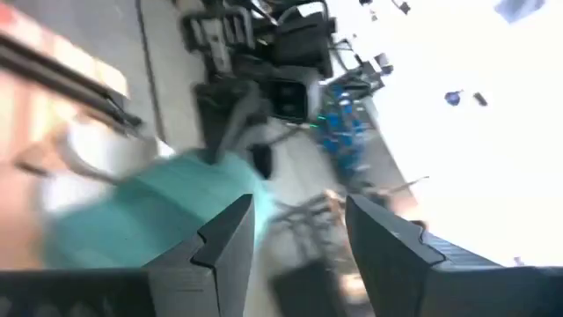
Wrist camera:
Guess how far the spot at (303,298) is from the lens.
[A] 1255 mm
[B] 2511 mm
[C] 628 mm
[D] 314 mm
Answer: B
Does the spot at (237,237) appear closer to the camera than the spot at (198,173) in this picture?
[A] Yes
[B] No
Answer: A
Find the distance between the spot at (120,43) and the camera.
[A] 2480 mm
[B] 5230 mm
Answer: A
Which is more close to camera, the spot at (93,16) or the spot at (43,44)?
[A] the spot at (43,44)
[B] the spot at (93,16)
Answer: A
Please compute the straight-line distance between the spot at (198,173) and the spot at (43,44).
[A] 1407 mm
[B] 698 mm
Answer: B
The spot at (375,219) — depth?
[A] 35 mm
[B] 83 mm
[C] 54 mm
[D] 129 mm
Answer: B
Distance, the spot at (120,43) to the spot at (237,237)?
[A] 2951 mm
[B] 4722 mm
[C] 7557 mm
[D] 12093 mm
Answer: A
